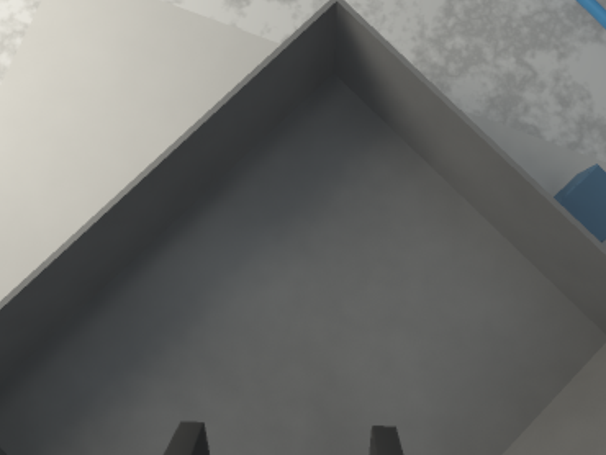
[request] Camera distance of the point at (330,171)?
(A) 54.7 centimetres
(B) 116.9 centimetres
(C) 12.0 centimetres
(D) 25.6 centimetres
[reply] (D)
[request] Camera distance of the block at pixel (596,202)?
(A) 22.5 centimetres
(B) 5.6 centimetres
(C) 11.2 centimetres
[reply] (A)
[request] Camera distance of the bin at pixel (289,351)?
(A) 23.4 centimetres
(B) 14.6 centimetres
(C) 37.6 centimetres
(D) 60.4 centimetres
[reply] (A)
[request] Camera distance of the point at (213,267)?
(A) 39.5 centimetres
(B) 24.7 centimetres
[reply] (B)
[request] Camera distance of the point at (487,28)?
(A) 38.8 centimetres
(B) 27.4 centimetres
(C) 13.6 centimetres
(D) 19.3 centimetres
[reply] (B)
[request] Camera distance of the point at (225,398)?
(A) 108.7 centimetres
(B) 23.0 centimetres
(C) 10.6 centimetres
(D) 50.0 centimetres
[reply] (B)
